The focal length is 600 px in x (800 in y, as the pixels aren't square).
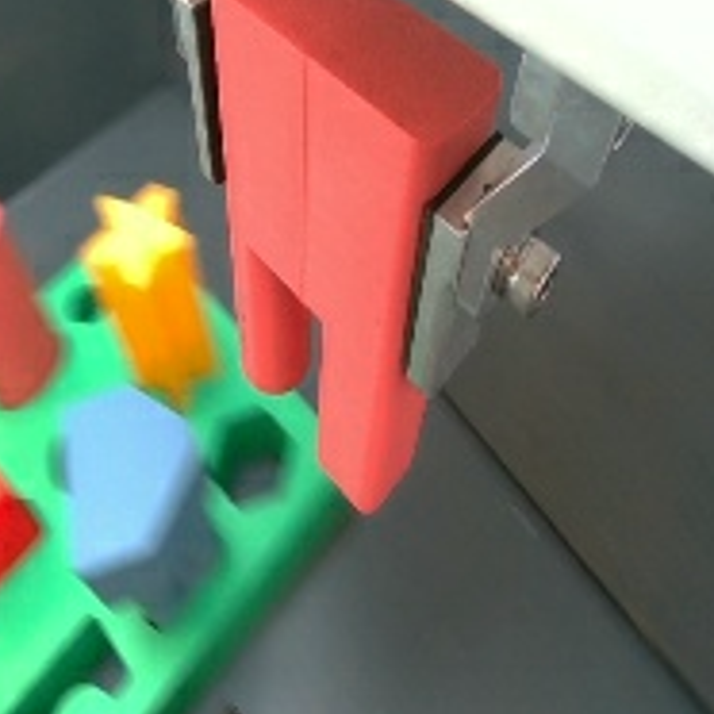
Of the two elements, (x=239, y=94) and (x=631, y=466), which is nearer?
(x=239, y=94)

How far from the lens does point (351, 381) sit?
0.156 meters

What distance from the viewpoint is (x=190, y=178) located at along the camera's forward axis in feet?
1.760

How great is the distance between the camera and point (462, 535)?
1.330 ft

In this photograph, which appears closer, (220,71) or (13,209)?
(220,71)

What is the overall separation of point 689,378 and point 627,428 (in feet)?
0.128

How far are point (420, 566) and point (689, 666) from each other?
0.157m

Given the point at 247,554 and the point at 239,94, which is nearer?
the point at 239,94

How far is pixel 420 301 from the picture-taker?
0.128 m

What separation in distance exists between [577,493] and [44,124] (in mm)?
494

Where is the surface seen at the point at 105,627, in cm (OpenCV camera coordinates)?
(-14.2, 11.5, 32.6)

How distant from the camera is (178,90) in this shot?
0.582 m

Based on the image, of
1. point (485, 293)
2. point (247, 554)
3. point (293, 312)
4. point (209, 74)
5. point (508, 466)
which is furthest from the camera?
point (508, 466)

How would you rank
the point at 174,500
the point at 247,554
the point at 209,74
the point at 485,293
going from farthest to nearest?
1. the point at 247,554
2. the point at 174,500
3. the point at 209,74
4. the point at 485,293

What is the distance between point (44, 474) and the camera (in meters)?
0.363

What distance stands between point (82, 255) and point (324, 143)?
444mm

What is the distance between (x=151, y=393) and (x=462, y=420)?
0.218 meters

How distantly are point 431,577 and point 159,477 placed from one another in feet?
0.670

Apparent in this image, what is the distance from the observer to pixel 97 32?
520mm

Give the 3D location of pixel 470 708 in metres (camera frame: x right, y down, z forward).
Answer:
(0.067, 0.157, 0.362)

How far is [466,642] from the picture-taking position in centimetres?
37.7

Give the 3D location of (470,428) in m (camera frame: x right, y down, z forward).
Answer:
(0.080, 0.038, 0.438)

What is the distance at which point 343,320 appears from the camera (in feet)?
0.476
